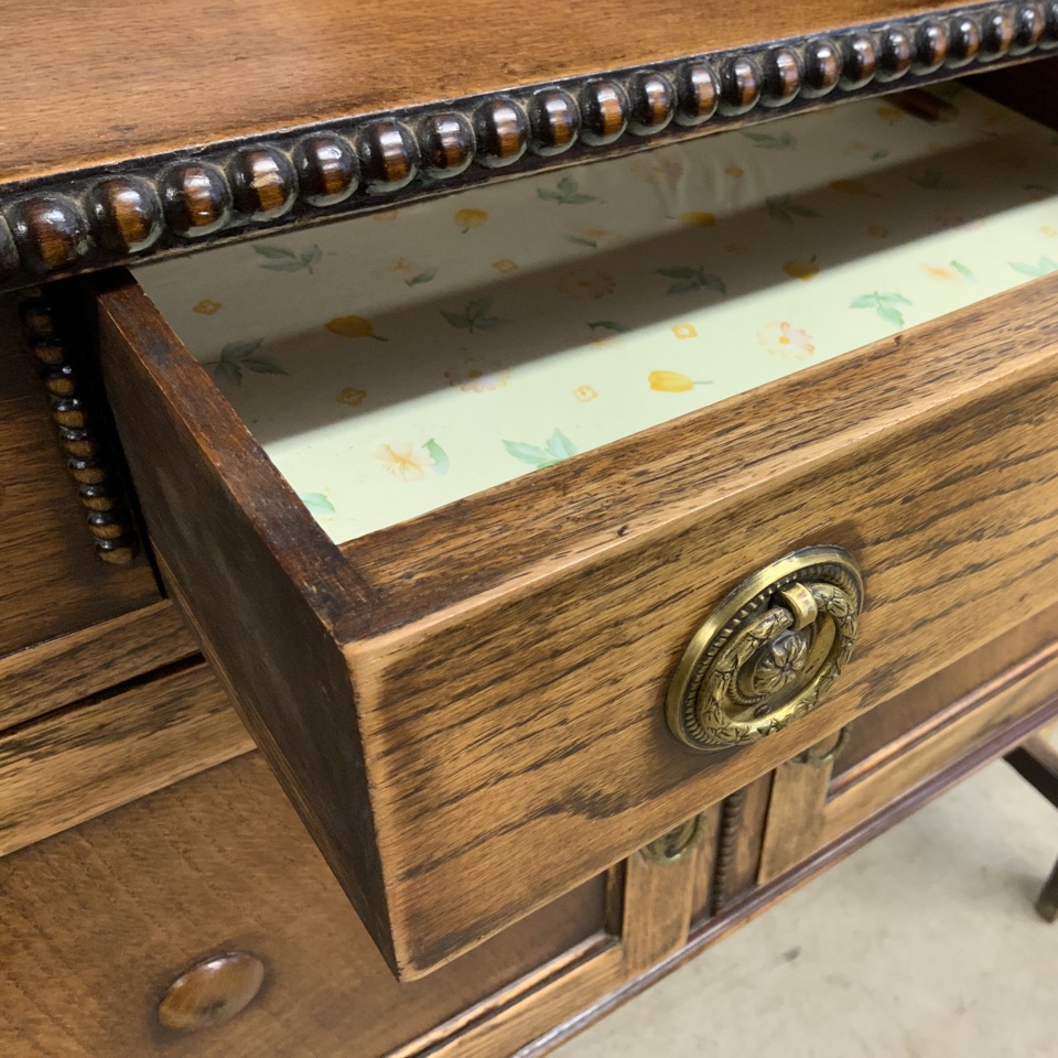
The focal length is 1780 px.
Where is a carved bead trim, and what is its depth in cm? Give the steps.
Position in the image: (79, 433)
Opposite edges: (34, 298), (125, 563)
Size in pixels = √((125 - 34)² + (563 - 298)²) = 280 px
Actual size ≈ 10.5 cm
Depth = focal length · actual size / size in pixels = 1780 · 10.5 / 280 = 66.8 cm
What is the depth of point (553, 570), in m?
0.561
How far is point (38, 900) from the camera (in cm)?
72.4
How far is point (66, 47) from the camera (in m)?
0.656
